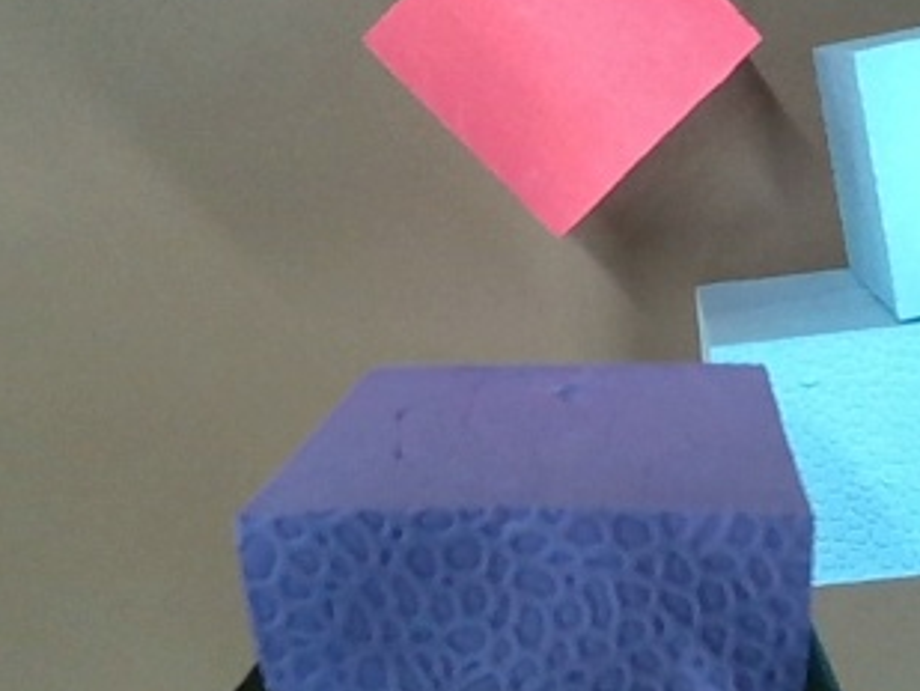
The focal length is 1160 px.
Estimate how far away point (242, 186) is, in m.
0.31
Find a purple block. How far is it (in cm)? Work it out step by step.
Pixel: (528, 582)
Edges: (260, 661), (805, 661)
Apparent span = 805 - 260 = 545 px
Physical span: about 6.0 cm
Distance from the camera = focal length * physical span / apparent span = 1160 * 6.0 / 545 = 12.8 cm
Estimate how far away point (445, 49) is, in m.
0.24
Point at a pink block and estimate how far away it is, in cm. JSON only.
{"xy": [561, 40], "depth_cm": 24.4}
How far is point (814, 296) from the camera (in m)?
0.29
